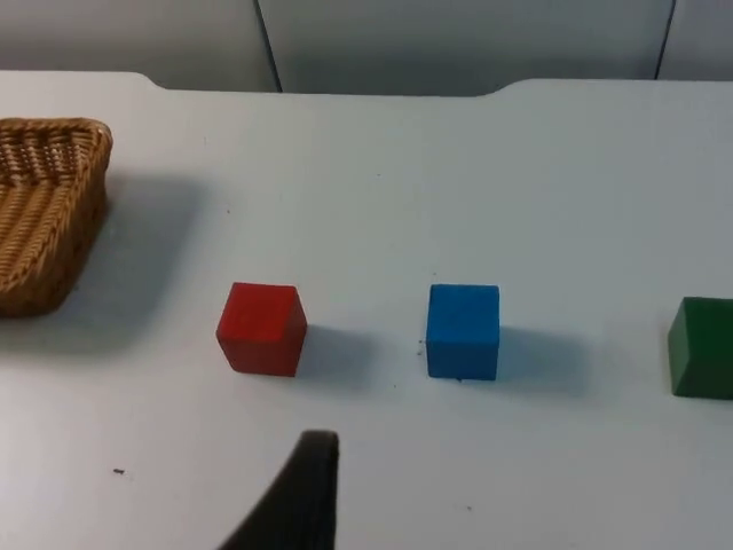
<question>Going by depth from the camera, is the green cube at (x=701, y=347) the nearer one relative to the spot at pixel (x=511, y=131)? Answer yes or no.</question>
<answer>yes</answer>
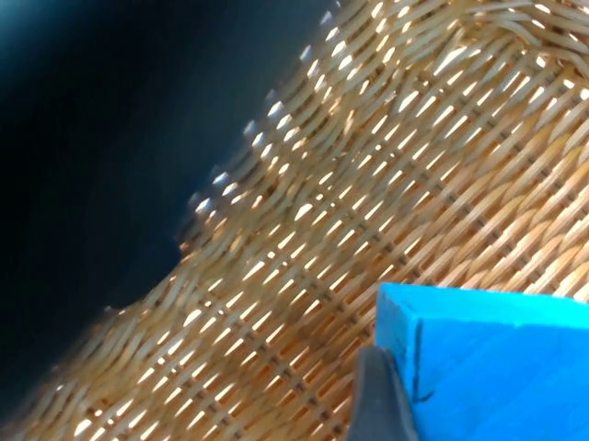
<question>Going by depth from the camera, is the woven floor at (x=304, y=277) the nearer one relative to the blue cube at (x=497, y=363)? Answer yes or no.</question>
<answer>no</answer>
